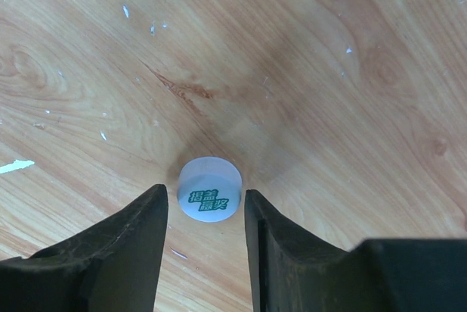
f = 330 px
- the white cap @ column 210, row 182 width: 3 centimetres
